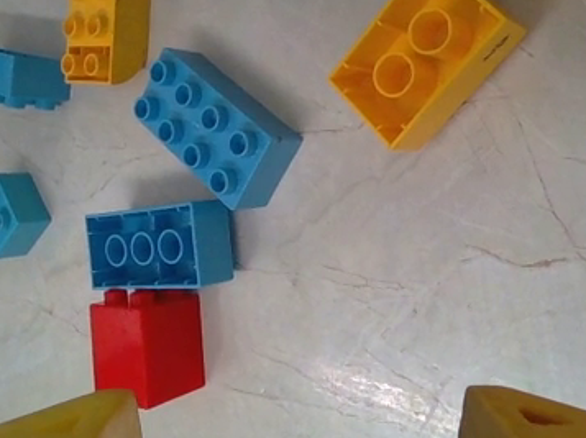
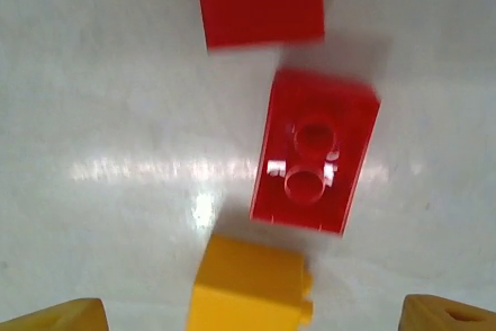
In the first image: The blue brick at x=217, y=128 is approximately four centimetres in width.
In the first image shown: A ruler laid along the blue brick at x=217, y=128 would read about six centimetres.
